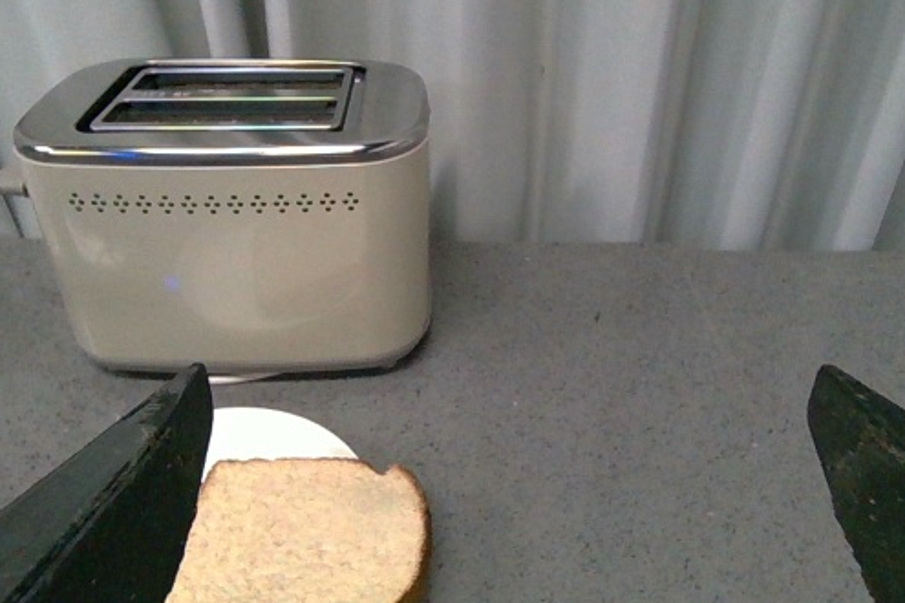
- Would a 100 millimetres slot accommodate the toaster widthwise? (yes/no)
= no
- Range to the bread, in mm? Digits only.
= 363
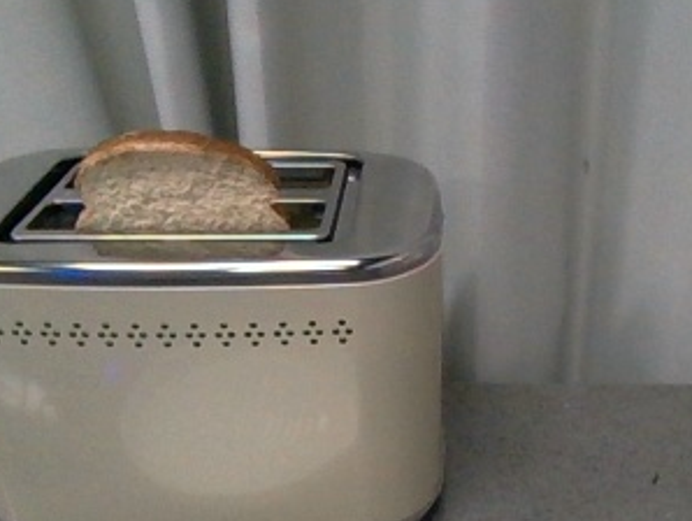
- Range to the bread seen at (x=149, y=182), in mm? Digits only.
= 423
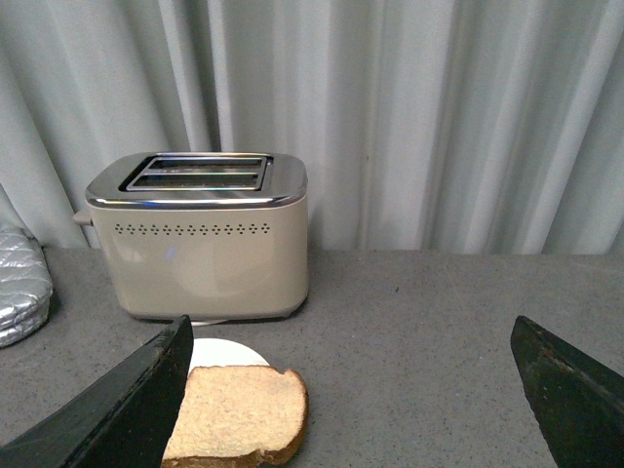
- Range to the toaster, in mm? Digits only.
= 426
